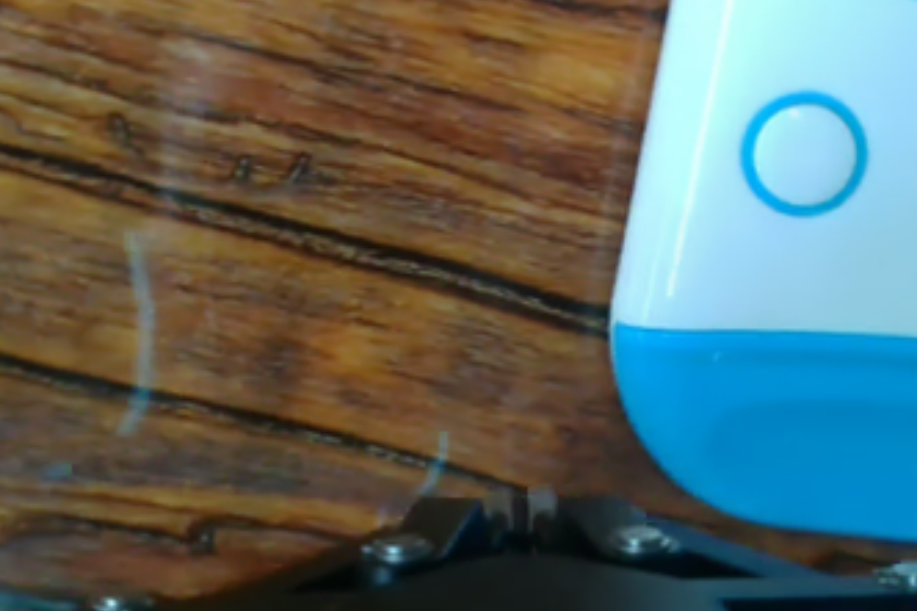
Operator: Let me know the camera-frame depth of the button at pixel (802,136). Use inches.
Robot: Approximately 10.3 inches.
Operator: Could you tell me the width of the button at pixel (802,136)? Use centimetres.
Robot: Just about 2.6 centimetres.
